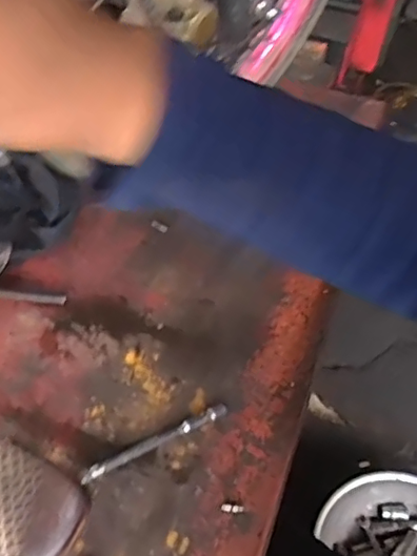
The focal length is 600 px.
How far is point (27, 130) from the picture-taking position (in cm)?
21.0

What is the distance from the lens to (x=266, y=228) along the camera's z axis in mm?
295

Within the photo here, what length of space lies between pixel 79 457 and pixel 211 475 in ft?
0.40

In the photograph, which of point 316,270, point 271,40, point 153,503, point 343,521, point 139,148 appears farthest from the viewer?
point 343,521

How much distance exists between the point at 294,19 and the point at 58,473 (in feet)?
2.46

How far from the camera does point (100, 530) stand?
19.49 inches

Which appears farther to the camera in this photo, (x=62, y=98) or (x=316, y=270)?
(x=316, y=270)

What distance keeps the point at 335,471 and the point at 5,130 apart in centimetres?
106.3

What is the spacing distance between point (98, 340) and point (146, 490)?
176mm

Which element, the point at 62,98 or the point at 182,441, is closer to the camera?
the point at 62,98

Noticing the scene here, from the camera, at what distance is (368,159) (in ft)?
0.93

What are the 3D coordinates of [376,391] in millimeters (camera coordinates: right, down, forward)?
(317, 217, 1132)

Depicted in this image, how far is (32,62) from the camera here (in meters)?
0.18

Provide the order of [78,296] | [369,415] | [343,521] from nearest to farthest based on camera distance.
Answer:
[78,296] → [343,521] → [369,415]

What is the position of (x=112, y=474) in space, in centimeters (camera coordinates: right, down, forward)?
(-8.7, 17.7, 52.8)

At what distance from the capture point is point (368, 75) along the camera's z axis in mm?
2080

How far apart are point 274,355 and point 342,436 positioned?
0.51m

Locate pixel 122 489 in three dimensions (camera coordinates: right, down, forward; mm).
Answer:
(-76, 187, 519)

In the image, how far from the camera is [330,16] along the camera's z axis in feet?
5.74

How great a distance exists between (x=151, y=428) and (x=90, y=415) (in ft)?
0.20

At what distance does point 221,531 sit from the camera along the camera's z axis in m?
0.50

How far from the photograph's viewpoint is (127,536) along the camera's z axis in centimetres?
49.1

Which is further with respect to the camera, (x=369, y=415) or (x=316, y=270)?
(x=369, y=415)
